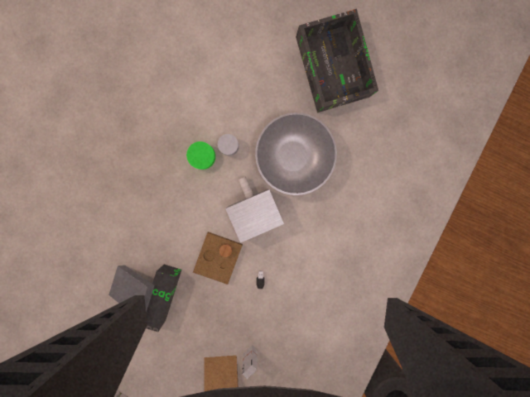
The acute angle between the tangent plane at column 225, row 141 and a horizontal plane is 0 degrees.
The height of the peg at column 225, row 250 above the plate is 12 millimeters.
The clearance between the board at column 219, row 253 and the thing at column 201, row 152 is 110 millimeters.
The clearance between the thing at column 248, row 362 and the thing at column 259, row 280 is 108 millimeters.
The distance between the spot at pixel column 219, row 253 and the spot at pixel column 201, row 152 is 174 millimeters.
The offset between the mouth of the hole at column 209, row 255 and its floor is 6 millimeters.
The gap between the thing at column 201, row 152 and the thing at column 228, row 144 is 10 millimeters.
